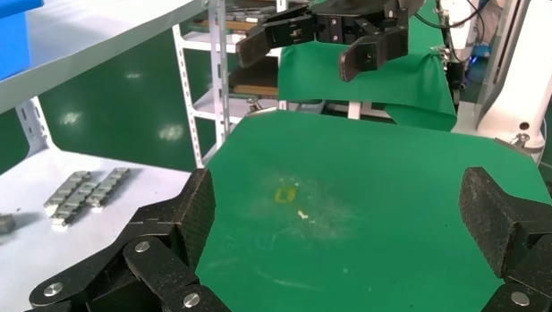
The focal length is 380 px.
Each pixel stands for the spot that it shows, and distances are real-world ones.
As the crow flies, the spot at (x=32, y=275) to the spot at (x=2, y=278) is 3.4cm.
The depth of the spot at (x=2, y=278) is 56.5cm.
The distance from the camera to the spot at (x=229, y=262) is 53.2cm.
